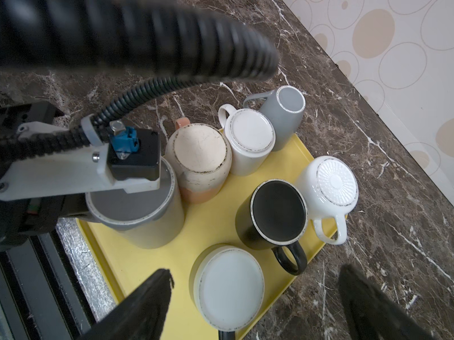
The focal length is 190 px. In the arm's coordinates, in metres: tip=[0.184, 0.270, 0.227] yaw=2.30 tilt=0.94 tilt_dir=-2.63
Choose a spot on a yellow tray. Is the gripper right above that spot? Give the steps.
Yellow tray: at (210, 217)
Going straight down, the gripper lands at: (221, 270)
Offset right in the image ~ -0.007 m
Offset up in the image ~ 0.068 m
Image right, in the arm's axes = (cos(yaw), sin(yaw)) = (cos(2.30), sin(2.30)) = (-0.666, 0.746)
Image up, in the arm's axes = (-sin(yaw), cos(yaw)) = (-0.746, -0.666)
Move = offset right * image right + offset up * image up = -0.007 * (-0.666, 0.746) + 0.068 * (-0.746, -0.666) = (-0.046, -0.051) m
Goal = tip + move = (0.184, 0.270) + (-0.046, -0.051) = (0.138, 0.219) m
Distance to move = sqrt((-0.046)**2 + (-0.051)**2) = 0.069 m
Lined up (within 0.02 m)? 0.069 >= 0.02, so no
